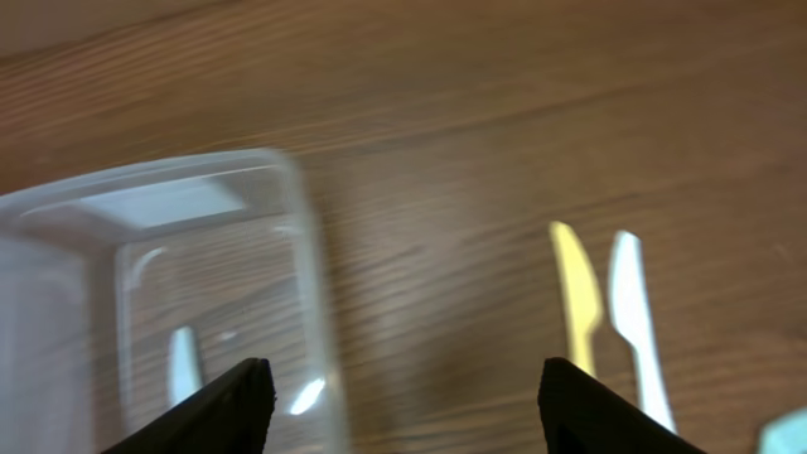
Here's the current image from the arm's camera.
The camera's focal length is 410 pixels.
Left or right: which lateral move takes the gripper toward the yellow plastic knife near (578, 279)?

Right

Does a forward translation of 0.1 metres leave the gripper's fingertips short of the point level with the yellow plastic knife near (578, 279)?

Yes

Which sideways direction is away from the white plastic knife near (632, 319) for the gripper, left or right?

Left

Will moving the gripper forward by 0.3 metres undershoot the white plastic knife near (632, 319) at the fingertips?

No

